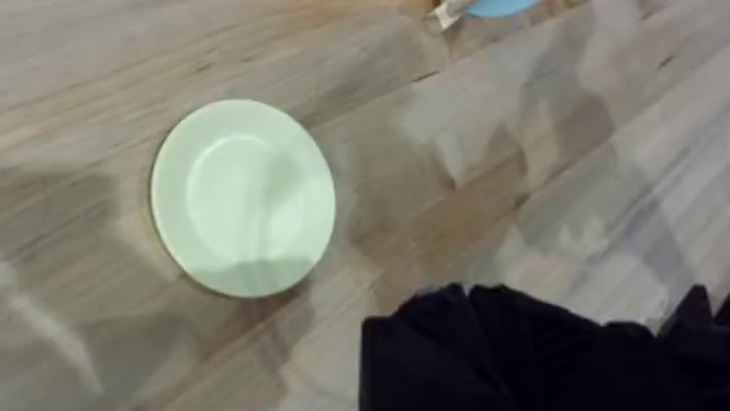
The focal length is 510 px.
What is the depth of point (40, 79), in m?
0.248
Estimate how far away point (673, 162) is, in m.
0.630
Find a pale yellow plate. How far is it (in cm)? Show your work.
Position in the image: (242, 187)
Edges: (174, 129), (311, 266)
Size in the image = √((311 − 174)² + (266 − 129)²) = 194 px
Real size ≈ 11.3 cm
Distance from the camera = focal length × real size / size in the image = 510 × 11.3 / 194 = 29.7 cm
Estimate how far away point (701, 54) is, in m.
0.677
